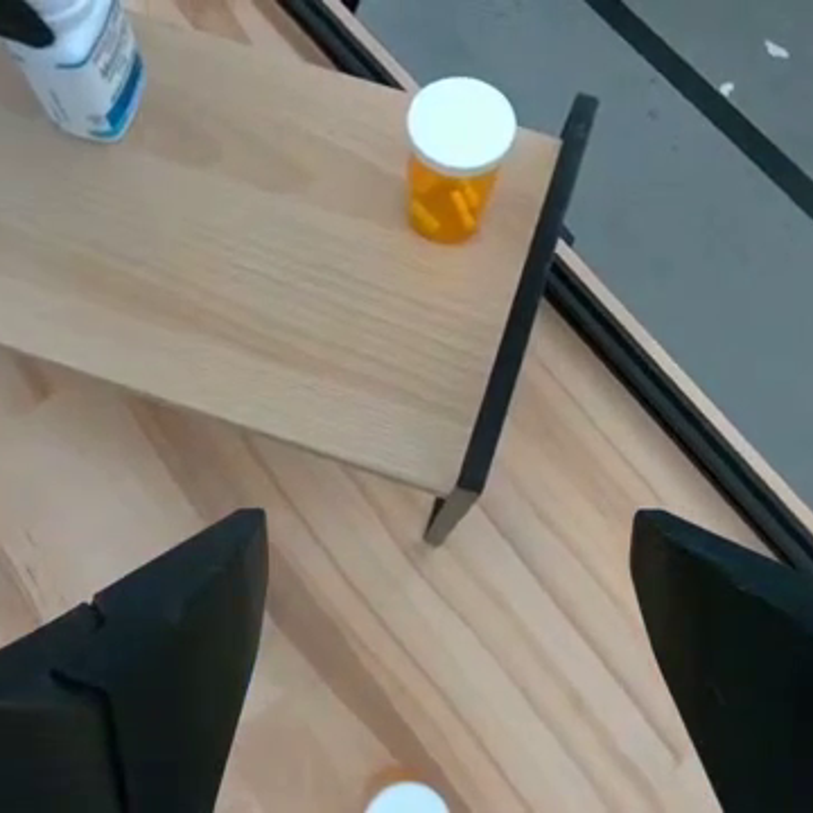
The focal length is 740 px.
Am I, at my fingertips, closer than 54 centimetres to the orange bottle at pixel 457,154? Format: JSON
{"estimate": true}

